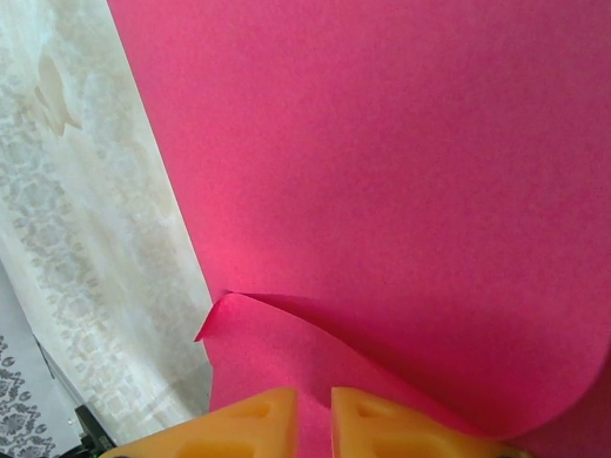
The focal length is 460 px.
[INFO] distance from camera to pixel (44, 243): 29.8 centimeters
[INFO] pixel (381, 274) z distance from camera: 7.1 centimeters
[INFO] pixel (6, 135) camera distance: 26.2 centimeters
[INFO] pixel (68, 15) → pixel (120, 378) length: 20.7 centimeters
